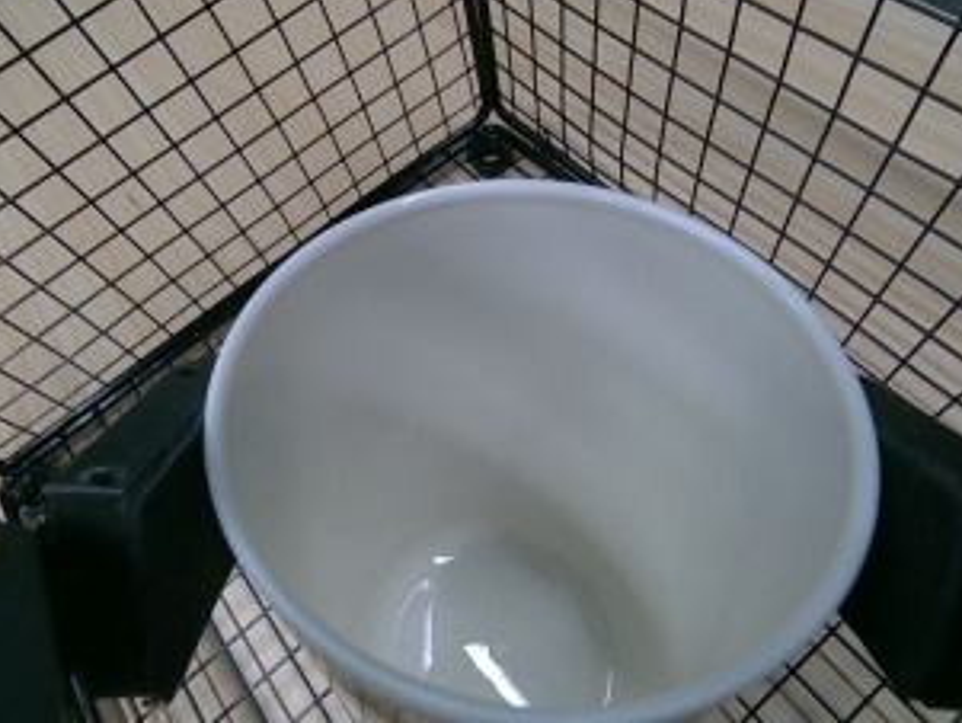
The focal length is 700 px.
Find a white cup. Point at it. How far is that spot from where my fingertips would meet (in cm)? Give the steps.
Where the fingertips would meet: pixel (494, 379), depth: about 11.2 cm
White cup: pixel (541, 443), depth: about 11.1 cm
Forward = object depth - fingertip depth = 11.1 - 11.2 = -0.1 cm
Right of the fingertips: about 0.7 cm
Down from the fingertips: about 1.0 cm
Total distance = sqrt(forward^2 + right^2 + down^2) = sqrt((-0.1)^2 + 0.7^2 + 1.0^2) = 1.2 cm
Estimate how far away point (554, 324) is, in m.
0.098
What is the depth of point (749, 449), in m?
0.082
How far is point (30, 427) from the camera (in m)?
0.224
